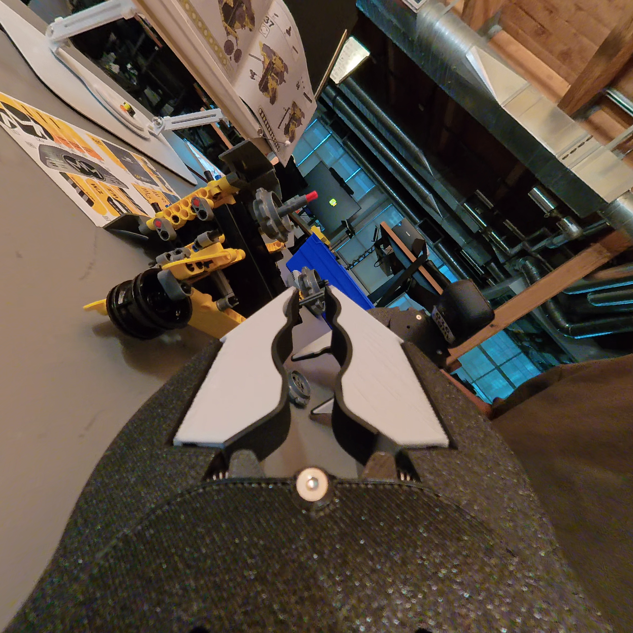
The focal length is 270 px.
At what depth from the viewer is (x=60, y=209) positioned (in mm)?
173

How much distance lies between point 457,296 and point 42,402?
0.261 meters

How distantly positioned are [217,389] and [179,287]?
68 millimetres

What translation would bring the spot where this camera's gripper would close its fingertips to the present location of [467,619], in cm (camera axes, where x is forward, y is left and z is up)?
(-11.5, -2.1, -5.7)

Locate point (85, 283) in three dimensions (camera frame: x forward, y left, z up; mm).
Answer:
(152, 133, 19)

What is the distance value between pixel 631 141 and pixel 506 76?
1260 mm

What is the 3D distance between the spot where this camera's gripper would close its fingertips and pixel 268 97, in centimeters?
39.2

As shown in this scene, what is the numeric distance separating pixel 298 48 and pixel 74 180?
0.379 m

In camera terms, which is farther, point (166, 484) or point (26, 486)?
point (26, 486)

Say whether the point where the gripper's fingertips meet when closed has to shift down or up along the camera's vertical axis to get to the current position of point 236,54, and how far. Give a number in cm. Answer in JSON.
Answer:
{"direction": "up", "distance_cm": 31.1}

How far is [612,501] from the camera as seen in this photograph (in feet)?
0.579

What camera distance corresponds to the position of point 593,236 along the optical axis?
2.748 m

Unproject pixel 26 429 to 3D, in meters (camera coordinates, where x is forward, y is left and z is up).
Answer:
(0.094, 0.102, -0.040)

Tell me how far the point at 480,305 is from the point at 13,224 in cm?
30.7

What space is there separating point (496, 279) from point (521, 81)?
3.434 metres

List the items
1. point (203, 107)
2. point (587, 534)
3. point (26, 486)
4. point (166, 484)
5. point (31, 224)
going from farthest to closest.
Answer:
point (203, 107) → point (587, 534) → point (31, 224) → point (26, 486) → point (166, 484)

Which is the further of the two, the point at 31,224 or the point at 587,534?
the point at 587,534

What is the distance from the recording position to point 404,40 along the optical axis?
261.0 cm

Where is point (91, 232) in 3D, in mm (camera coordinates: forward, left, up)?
(182, 155, 58)

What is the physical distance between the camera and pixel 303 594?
0.129 feet

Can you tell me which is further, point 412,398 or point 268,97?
point 268,97

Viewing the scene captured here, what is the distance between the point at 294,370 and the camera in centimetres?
29.3

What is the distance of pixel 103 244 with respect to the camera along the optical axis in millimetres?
185

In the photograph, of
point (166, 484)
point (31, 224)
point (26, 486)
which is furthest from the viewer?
point (31, 224)

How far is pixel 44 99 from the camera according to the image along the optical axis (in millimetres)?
243

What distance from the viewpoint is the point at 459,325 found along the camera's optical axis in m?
0.235

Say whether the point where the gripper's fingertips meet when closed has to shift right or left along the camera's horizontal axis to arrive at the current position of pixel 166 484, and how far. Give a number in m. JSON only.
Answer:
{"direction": "left", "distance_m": 0.031}
